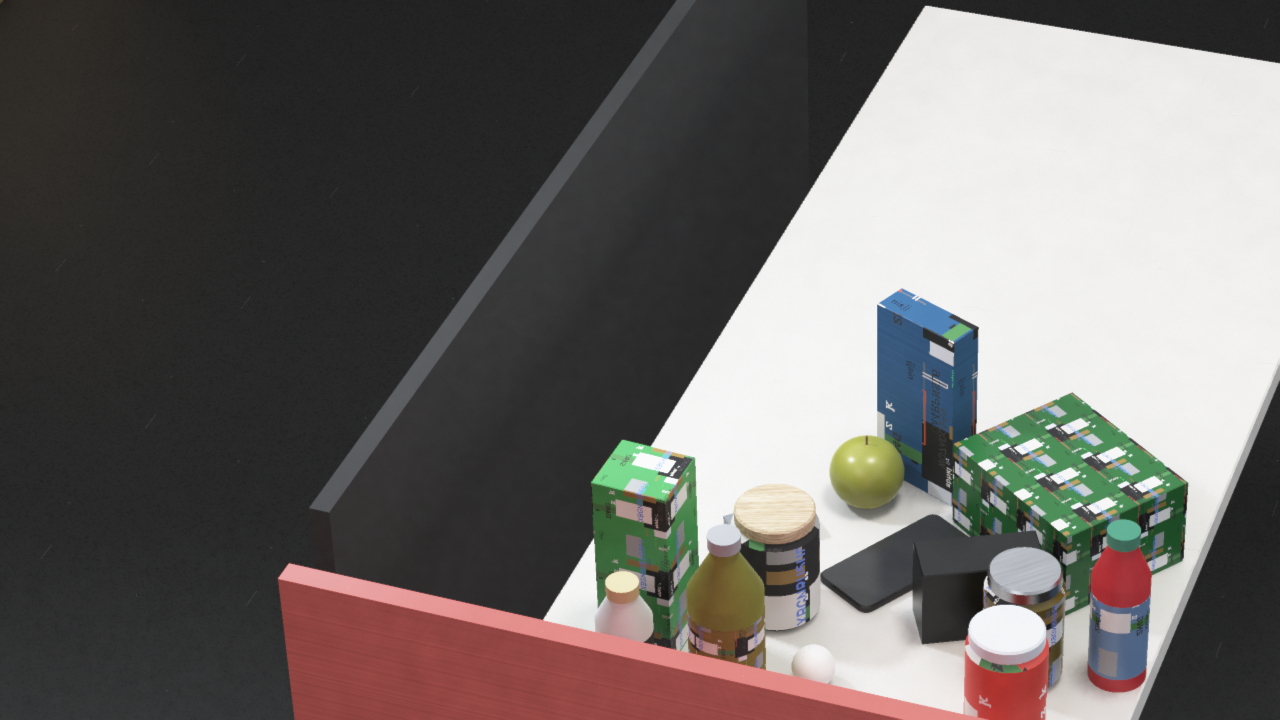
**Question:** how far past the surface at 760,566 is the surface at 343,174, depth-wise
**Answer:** Depth-wise, the surface at 343,174 exceeds the surface at 760,566 by 2.20 meters.

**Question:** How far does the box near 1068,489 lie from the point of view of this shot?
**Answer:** From the lens, the box near 1068,489 is about 3.52 meters away.

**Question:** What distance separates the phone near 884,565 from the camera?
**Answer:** In camera coordinates, the phone near 884,565 has a depth of 3.58 meters.

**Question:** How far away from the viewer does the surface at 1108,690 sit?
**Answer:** The surface at 1108,690 appears at a camera distance of 3.43 meters.

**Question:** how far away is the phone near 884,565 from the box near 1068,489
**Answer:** A string stretched from the box near 1068,489 to the phone near 884,565 would measure 0.19 meters.

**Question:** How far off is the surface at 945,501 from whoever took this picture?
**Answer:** The surface at 945,501 has a depth from the camera of 3.66 meters.

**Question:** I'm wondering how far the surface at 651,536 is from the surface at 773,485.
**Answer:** The 3D distance between the surface at 773,485 and the surface at 651,536 comes to 0.16 meters.

